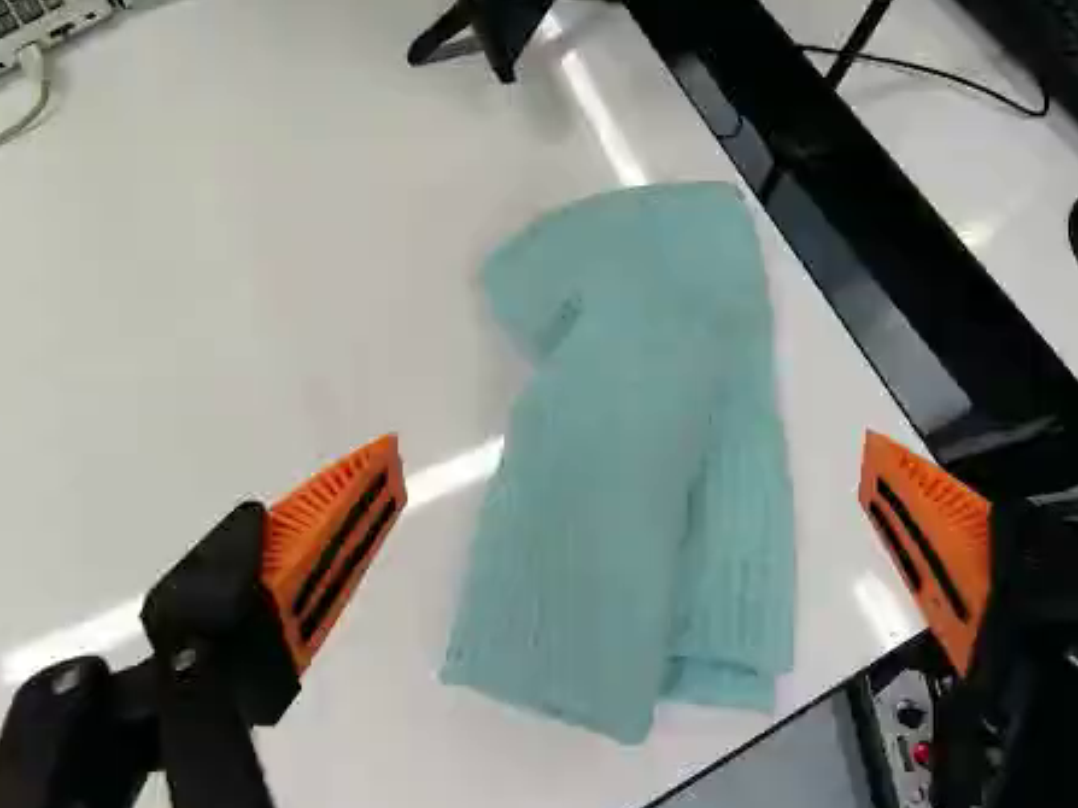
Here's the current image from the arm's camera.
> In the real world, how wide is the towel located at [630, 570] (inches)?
5.3 in
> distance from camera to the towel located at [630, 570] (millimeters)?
239 mm
